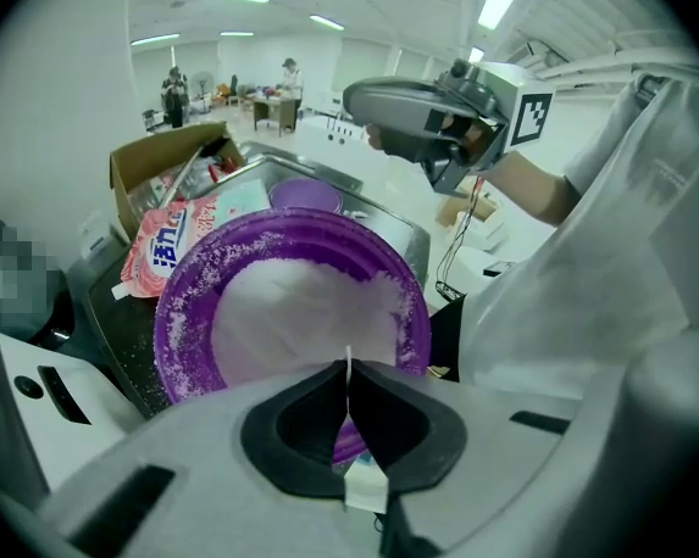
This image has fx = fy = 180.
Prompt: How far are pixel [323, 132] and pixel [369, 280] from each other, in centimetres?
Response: Somewhere around 316.3 cm.

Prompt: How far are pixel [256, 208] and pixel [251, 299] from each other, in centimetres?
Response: Somewhere around 17.7 cm.

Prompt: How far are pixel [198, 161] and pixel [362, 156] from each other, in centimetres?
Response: Somewhere around 246.3 cm.

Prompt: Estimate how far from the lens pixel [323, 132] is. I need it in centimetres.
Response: About 234.0 cm from the camera.

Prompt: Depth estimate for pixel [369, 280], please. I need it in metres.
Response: I'd estimate 0.165 m.

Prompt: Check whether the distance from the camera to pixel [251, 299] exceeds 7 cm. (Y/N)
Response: Y

